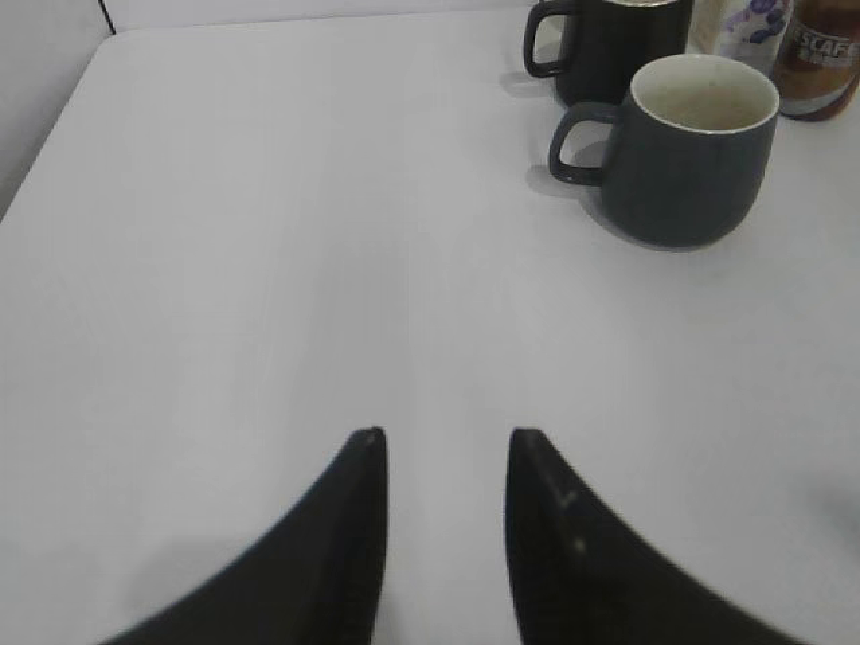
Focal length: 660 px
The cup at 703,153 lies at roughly 34.5 centimeters from the camera.
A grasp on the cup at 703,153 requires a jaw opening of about 11.5 centimeters.
